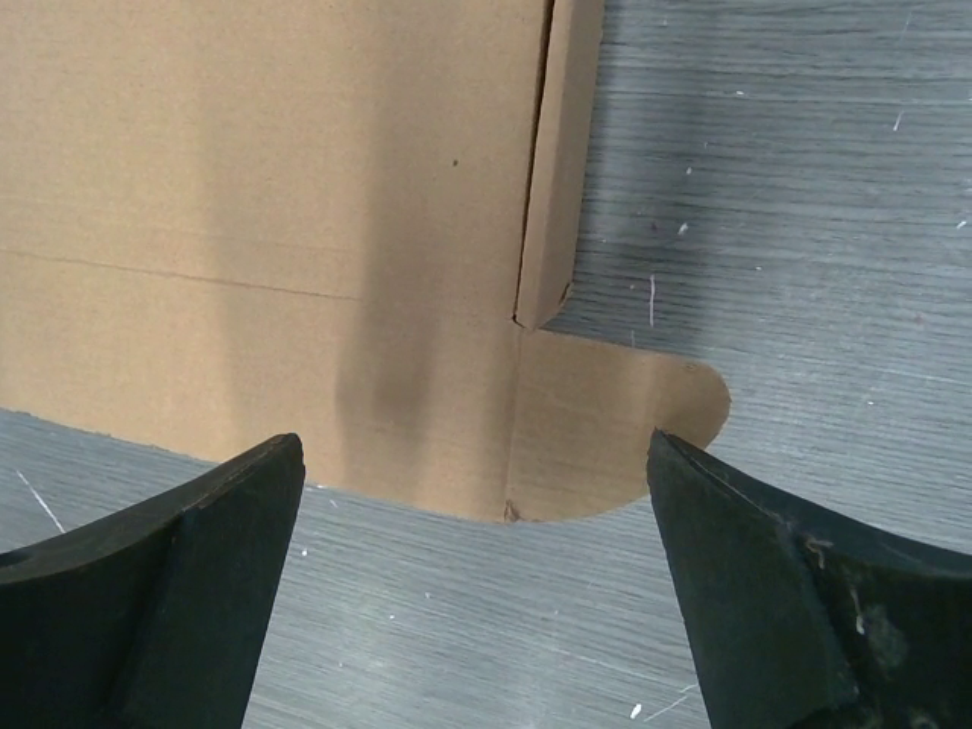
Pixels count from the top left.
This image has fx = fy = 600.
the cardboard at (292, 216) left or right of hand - Left
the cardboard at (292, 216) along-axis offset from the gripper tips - 52 millimetres
